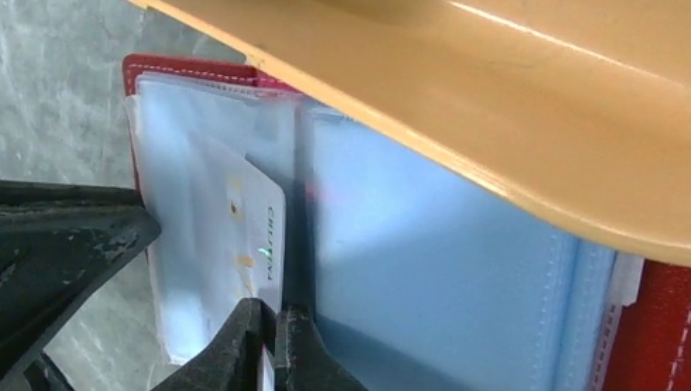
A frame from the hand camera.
- distant one of the point at column 447, row 141, the point at column 313, row 47: the point at column 313, row 47
- sensor-to-point at column 485, row 120 distance: 0.076 meters
- the point at column 176, row 336 range from camera: 0.194 meters
- depth to the point at column 336, row 299: 0.135 meters
- point-to-point distance the point at column 485, row 120–the point at column 514, row 237: 0.033 meters
- the point at column 514, row 237 z-depth: 0.103 meters
- the point at column 418, row 33 observed depth: 0.107 meters
